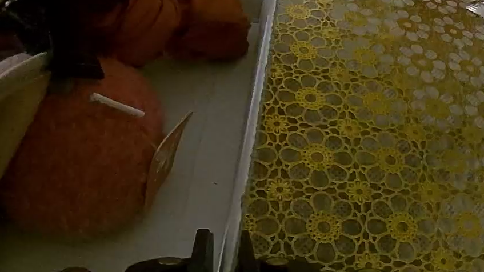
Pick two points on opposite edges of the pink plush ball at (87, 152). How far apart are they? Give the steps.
Physical size ≈ 6.2 cm
Edge pixels: (31, 123), (146, 183)
Apparent size = √((146 − 31)² + (183 − 123)²) = 130 px
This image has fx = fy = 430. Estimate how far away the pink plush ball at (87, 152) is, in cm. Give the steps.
Distance = focal length × physical size ÷ apparent size = 430 × 6.2 ÷ 130 = 20.5 cm
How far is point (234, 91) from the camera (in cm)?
27.0
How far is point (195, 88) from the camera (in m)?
0.270
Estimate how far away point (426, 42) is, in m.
0.321
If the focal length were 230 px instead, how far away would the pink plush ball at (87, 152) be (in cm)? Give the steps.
Distance = focal length × physical size ÷ apparent size = 230 × 6.2 ÷ 130 = 11.0 cm
